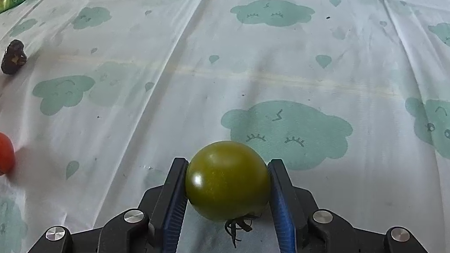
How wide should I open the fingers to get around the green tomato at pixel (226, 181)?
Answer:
34 mm
